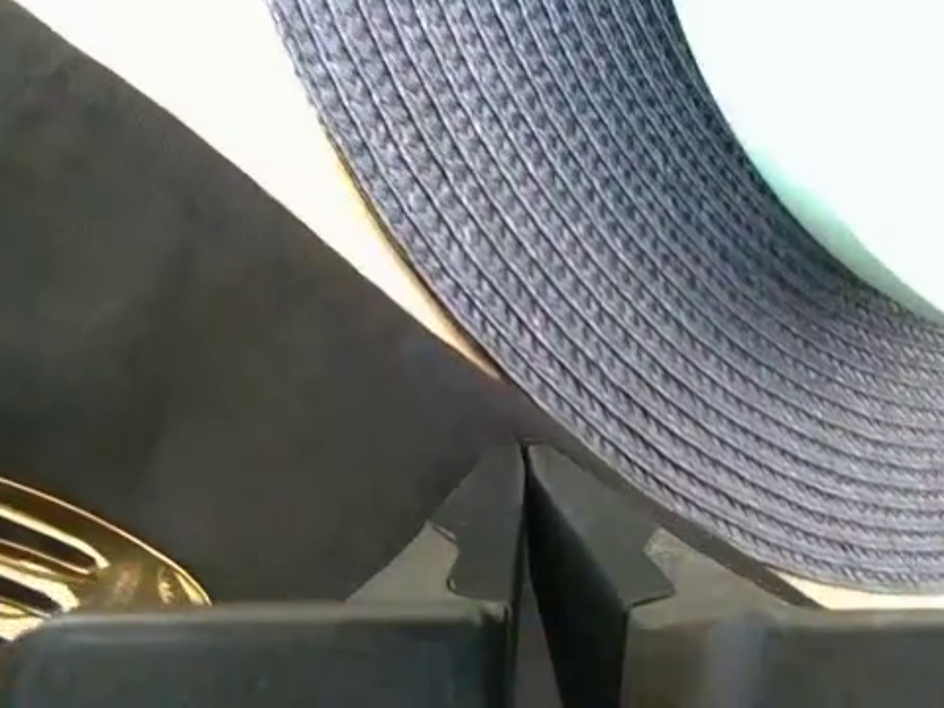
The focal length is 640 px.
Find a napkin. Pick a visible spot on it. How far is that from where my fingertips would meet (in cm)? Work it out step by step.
Where the fingertips would meet: pixel (525, 472), depth: about 11.0 cm
Napkin: pixel (69, 374), depth: about 8.5 cm
Ahead = object depth - fingertip depth = 8.5 - 11.0 = -2.5 cm
Right of the fingertips: about -6.3 cm
Down from the fingertips: about -1.7 cm
Straight-line distance = sqrt(ahead^2 + right^2 + down^2) = sqrt((-2.5)^2 + (-6.3)^2 + (-1.7)^2) = 7.0 cm
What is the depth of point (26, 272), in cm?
8.3
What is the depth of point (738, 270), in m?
0.140
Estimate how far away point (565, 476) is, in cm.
9.1
